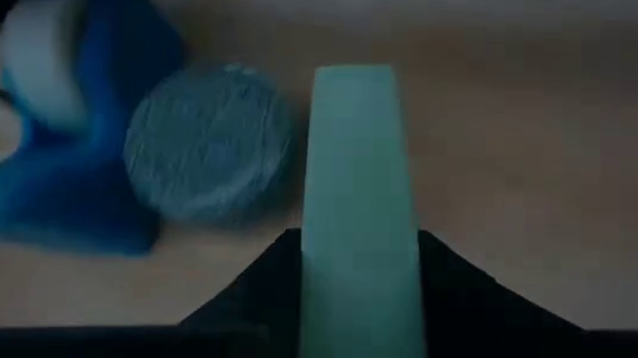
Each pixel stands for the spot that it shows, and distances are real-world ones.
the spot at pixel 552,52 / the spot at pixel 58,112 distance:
211 millimeters
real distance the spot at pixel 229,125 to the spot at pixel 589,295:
145 millimeters
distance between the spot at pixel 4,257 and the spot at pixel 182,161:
122 millimeters
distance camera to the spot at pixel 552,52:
176 millimeters
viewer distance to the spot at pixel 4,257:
181 millimeters
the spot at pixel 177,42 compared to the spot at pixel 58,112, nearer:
the spot at pixel 58,112
